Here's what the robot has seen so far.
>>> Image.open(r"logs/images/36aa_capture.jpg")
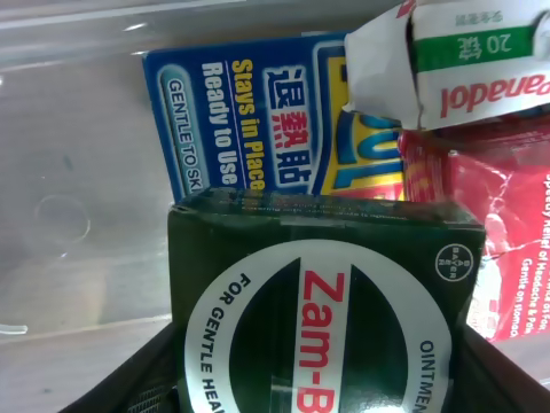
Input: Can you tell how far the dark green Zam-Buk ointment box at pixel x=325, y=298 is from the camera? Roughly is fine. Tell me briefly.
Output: Approximately 0.07 m.
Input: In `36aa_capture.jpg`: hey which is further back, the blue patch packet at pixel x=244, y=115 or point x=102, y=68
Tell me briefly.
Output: Farther: point x=102, y=68
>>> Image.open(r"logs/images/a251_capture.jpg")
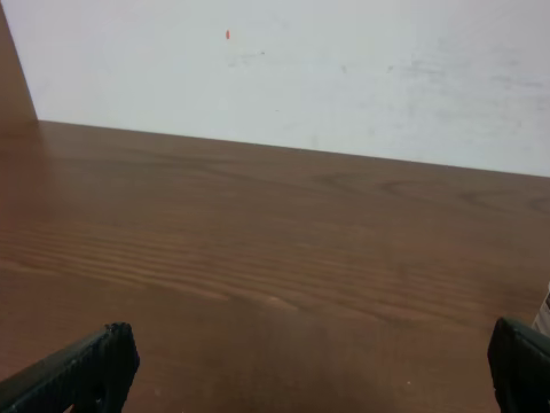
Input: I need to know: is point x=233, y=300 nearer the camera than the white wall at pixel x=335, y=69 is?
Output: Yes.
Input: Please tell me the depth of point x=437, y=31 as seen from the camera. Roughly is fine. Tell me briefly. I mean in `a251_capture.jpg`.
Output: 0.48 m, roughly.
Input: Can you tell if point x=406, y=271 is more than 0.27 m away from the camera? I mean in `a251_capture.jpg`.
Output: Yes.
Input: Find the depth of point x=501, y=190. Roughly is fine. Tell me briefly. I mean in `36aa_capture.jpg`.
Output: Approximately 0.09 m.
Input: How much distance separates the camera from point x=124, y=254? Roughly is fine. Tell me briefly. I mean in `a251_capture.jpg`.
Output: Around 0.38 m.
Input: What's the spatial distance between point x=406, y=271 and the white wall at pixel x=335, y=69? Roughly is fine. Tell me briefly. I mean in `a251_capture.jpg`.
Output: Somewhere around 0.32 m.
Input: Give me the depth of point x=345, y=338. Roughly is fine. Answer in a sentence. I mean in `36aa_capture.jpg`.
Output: It's about 0.07 m away.
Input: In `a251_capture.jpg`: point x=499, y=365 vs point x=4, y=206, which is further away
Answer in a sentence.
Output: The farther one is point x=4, y=206.
